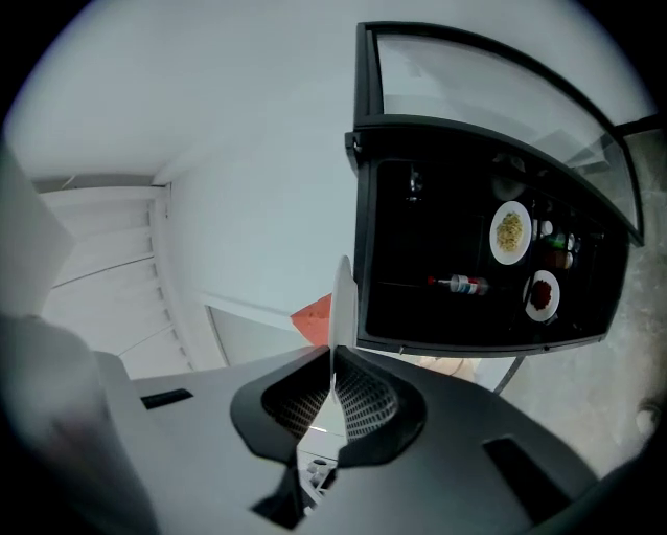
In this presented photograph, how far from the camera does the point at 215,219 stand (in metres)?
0.826

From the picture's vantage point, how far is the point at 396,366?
0.072 m

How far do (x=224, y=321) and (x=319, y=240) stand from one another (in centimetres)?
120.3

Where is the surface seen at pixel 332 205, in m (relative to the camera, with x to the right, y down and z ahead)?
(-0.002, -0.249, 0.614)

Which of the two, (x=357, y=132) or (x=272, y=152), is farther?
(x=272, y=152)

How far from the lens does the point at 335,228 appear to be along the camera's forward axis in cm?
63.6

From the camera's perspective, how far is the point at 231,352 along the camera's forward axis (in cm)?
130.3

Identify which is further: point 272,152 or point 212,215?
point 212,215

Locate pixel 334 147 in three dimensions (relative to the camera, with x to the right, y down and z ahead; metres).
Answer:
(0.001, -0.483, 0.547)

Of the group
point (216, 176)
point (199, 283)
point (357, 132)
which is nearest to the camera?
point (357, 132)

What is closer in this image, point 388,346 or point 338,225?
point 388,346

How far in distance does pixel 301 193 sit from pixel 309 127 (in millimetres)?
299

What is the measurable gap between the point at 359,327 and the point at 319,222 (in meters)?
0.482

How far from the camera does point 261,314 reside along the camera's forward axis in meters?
0.885

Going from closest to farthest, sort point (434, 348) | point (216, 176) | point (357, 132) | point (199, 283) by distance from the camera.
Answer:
point (357, 132) → point (434, 348) → point (216, 176) → point (199, 283)

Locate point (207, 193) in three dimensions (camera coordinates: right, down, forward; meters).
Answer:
(-0.805, -0.476, 0.803)

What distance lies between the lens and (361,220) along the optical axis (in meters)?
0.252

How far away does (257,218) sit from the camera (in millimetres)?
732

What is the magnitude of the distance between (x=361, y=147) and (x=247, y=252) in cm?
79.6

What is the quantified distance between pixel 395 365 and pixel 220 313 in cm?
155.1

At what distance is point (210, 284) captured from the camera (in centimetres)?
99.2

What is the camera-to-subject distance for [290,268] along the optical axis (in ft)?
2.455

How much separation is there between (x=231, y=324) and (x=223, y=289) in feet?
1.311
